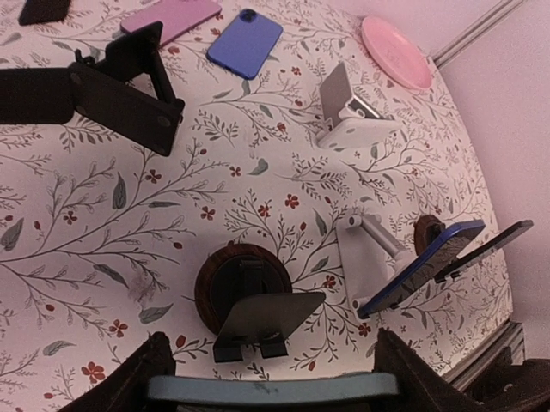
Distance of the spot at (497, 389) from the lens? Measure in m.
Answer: Around 0.342 meters
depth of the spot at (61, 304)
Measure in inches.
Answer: Around 7.4 inches
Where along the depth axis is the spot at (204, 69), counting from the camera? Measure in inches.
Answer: Around 12.7 inches
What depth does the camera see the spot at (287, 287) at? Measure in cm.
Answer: Around 27.3 centimeters
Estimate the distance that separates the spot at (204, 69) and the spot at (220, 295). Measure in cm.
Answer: Around 25.8 centimeters
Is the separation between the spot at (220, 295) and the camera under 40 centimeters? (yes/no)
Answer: Yes
